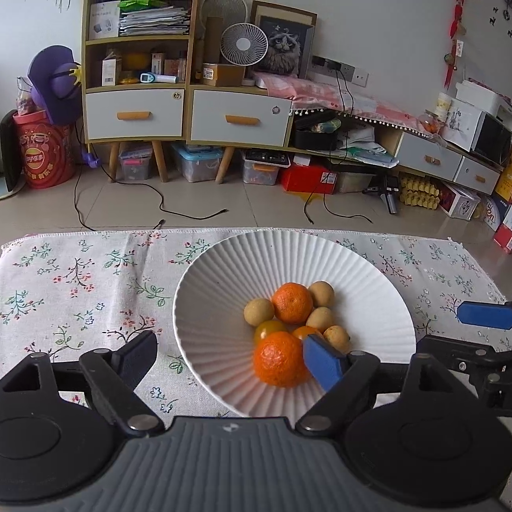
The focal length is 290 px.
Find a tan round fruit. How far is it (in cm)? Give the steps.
Pixel: (259, 310)
Endpoints: (244, 318), (271, 304)
Span in the image = sqrt((271 - 244)^2 + (318 - 304)^2) = 30 px
True span ≈ 2.6 cm
Depth = focal length * true span / span in the image = 290 * 2.6 / 30 = 25.1 cm
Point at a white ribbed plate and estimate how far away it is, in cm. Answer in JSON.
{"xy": [244, 267], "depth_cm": 28.4}
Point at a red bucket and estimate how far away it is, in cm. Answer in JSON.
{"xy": [45, 144], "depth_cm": 93.5}
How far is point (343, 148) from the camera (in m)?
1.084
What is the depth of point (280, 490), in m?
0.038
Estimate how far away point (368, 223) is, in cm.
110.9
